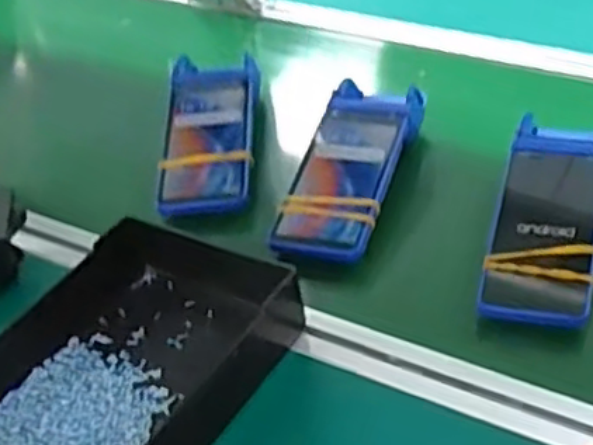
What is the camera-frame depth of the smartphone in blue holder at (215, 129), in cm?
76.9
